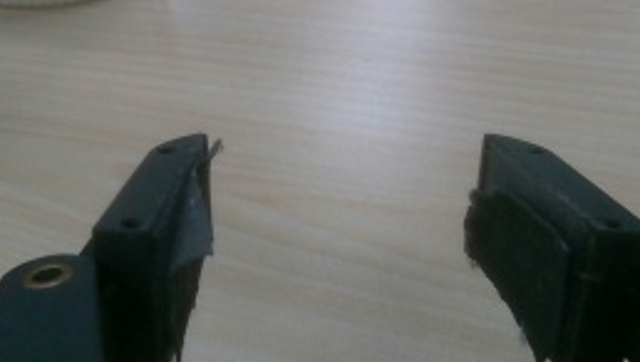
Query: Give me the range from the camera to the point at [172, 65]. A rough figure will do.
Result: 9 inches
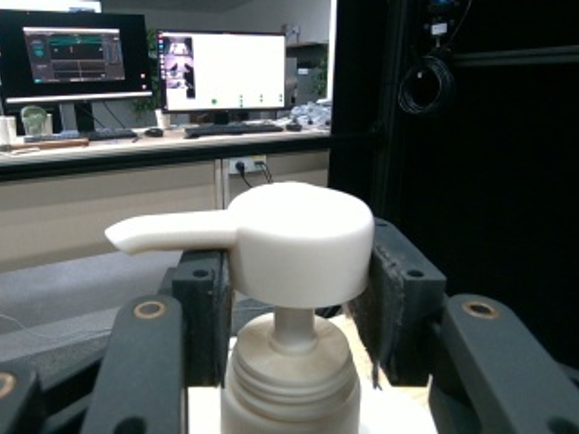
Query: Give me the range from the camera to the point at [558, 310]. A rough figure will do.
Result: 44 inches
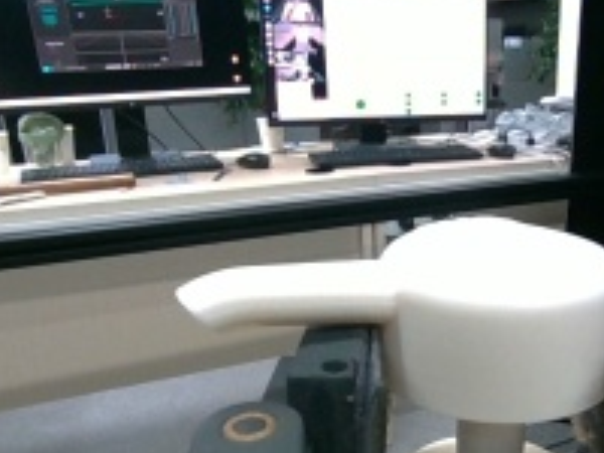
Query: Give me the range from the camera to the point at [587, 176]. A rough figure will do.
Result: 44 inches
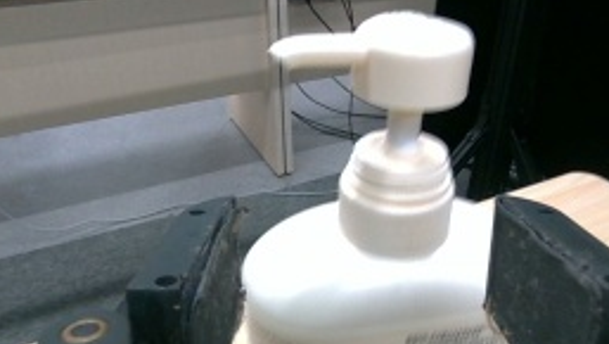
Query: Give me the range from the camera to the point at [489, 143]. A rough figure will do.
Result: 55 inches
